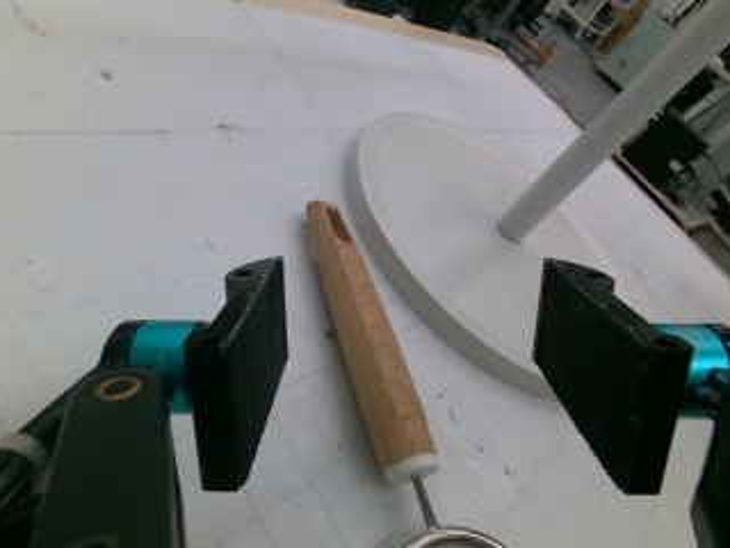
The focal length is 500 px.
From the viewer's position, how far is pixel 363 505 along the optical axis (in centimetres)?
15.7

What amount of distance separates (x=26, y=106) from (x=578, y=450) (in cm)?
27.1

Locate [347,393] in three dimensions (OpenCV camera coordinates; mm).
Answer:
(-6, 43, 180)

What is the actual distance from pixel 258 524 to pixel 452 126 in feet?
0.959

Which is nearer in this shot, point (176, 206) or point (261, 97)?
point (176, 206)

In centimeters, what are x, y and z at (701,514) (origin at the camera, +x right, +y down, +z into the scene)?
(4.7, 3.3, 6.8)

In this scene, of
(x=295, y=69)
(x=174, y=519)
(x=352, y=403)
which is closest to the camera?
(x=174, y=519)

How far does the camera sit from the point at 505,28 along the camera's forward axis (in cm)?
329.8

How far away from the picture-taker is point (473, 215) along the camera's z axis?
0.950ft

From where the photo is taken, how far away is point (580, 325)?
85 millimetres

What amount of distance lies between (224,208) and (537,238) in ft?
0.654

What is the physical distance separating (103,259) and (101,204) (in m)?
0.025

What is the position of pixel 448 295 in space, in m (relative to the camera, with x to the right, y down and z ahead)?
(0.038, 0.010, 0.228)

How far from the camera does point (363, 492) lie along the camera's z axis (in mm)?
160

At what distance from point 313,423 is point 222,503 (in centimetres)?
3.9

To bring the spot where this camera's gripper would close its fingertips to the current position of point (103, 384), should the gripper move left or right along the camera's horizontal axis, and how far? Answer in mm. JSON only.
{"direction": "left", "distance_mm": 44}

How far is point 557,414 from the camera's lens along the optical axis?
0.766 ft

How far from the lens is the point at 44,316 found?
14.3 cm

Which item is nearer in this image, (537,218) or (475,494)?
(475,494)

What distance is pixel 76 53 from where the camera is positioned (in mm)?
219

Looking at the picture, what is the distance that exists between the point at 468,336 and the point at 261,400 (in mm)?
150

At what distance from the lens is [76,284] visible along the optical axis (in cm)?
15.3

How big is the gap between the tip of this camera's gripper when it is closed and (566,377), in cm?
3.8

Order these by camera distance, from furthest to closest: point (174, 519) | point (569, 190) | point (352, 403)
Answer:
point (569, 190)
point (352, 403)
point (174, 519)

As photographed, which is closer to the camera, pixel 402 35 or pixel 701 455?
pixel 701 455

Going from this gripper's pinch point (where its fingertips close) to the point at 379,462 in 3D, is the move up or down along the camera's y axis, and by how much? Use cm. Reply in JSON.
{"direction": "down", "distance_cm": 5.3}

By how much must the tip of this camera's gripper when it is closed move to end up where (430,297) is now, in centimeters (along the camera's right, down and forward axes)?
(1.9, 0.3, 10.8)
